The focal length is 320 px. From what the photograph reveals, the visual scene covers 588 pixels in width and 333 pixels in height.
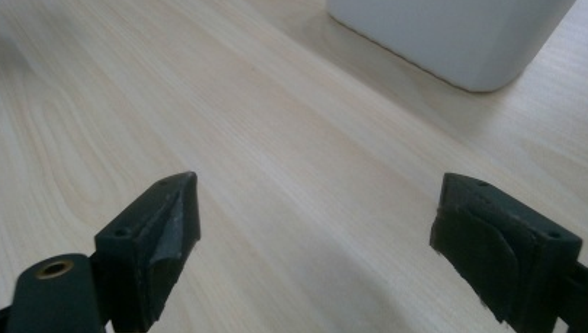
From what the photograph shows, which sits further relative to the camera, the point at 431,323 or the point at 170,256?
the point at 431,323

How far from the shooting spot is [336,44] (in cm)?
22.6

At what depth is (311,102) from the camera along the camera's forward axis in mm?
197

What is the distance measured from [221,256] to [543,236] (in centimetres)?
12.3

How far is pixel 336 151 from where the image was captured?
0.176m

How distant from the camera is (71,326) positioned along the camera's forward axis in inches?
1.88

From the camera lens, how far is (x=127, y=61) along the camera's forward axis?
229 mm

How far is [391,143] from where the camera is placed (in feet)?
0.582

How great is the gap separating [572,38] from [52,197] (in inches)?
13.37

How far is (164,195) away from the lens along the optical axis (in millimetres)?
81

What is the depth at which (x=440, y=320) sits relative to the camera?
0.129 m

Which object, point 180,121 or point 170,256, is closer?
point 170,256

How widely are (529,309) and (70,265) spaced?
9.6 cm

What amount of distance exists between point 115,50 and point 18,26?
104 mm

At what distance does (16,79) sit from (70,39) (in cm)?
4.9

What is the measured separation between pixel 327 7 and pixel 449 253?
0.204 meters

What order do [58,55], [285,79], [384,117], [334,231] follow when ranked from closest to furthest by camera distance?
[334,231], [384,117], [285,79], [58,55]

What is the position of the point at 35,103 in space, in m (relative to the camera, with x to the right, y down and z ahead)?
(-0.177, -0.043, 0.211)

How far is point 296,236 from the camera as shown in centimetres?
15.2

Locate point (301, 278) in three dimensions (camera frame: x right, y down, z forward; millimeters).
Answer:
(3, 50, 141)

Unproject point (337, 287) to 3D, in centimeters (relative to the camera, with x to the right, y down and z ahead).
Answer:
(1.9, 5.3, 13.9)

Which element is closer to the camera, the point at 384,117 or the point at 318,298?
the point at 318,298

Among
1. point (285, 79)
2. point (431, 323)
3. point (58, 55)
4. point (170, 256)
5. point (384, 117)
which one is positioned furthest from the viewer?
point (58, 55)
